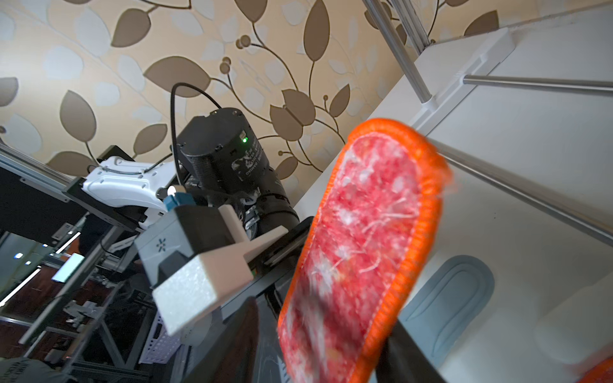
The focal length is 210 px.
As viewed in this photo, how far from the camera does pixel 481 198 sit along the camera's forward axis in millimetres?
329

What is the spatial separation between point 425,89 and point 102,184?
58.6cm

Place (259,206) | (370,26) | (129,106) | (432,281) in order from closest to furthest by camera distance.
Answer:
(259,206) → (432,281) → (129,106) → (370,26)

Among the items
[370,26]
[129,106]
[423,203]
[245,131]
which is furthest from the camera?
[370,26]

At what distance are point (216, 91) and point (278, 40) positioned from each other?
230 mm

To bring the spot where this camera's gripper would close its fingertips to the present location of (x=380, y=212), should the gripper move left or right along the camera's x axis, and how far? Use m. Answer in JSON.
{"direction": "right", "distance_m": 0.023}

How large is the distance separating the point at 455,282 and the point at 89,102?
2.886 feet

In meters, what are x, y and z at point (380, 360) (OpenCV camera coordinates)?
(0.025, 0.058, 0.076)

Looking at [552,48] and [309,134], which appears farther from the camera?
[309,134]

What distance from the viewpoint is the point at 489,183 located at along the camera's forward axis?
33.2 centimetres

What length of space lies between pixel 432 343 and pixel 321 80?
0.686m

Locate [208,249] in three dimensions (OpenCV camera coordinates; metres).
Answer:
(-0.051, 0.028, 0.106)

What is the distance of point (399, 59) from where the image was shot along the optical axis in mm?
415

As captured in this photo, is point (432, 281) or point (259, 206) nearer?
point (259, 206)

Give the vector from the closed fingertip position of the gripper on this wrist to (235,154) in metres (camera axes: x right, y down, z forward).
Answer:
(-0.068, -0.078, 0.096)

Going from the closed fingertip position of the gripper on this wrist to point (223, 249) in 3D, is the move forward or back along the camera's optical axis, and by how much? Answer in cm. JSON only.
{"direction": "forward", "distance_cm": 1.8}

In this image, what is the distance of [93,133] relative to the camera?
22.96 inches

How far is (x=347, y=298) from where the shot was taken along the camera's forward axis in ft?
0.266

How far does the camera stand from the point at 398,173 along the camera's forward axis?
0.072m

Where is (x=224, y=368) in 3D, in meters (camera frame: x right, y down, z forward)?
(-0.026, 0.051, 0.065)

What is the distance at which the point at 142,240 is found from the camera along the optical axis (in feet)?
0.338

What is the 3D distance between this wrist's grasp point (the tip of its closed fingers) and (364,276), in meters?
0.034

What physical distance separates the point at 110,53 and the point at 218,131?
603 mm

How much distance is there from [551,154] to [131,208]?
664mm

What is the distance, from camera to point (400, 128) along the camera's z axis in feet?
0.243

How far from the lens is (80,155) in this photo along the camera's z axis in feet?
1.945

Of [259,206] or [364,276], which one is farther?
[259,206]
